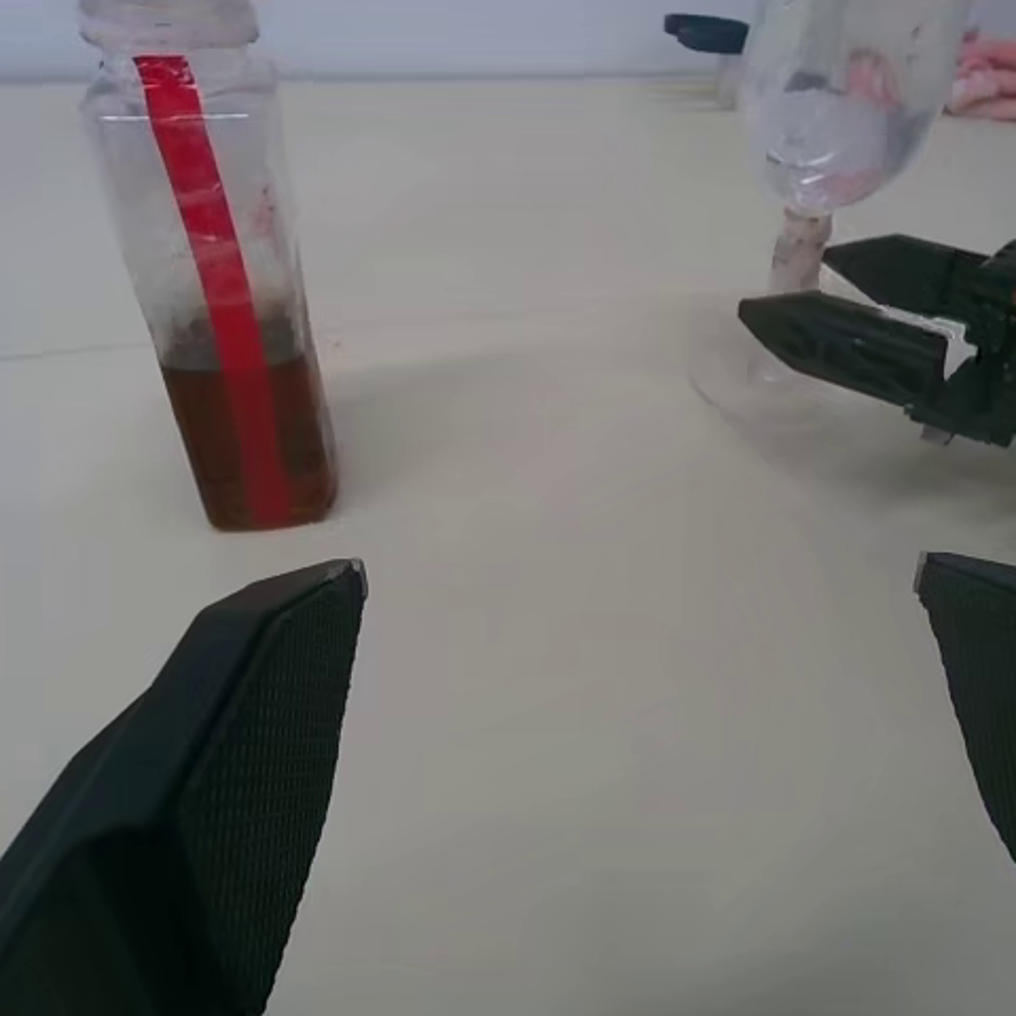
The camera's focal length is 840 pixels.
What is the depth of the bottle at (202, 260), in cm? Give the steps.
Actual size ≈ 4.1 cm
Endpoints: (129, 272), (294, 246)
Size in pixels = √((294 − 129)² + (272 − 246)²) = 167 px
Distance from the camera = focal length × actual size / size in pixels = 840 × 4.1 / 167 = 20.6 cm
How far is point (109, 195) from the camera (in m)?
0.200
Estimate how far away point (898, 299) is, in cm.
30.8
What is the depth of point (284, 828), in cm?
7.3
